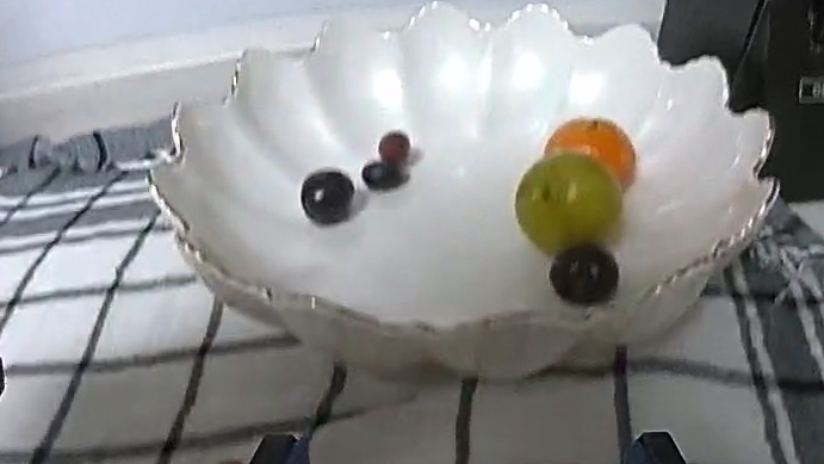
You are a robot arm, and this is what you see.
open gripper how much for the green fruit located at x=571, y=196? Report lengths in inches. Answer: 1.9 inches wide.
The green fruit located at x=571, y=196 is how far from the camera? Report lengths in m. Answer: I'd say 0.317 meters.
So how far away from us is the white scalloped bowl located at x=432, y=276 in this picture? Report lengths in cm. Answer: Estimated at 33.9 centimeters.
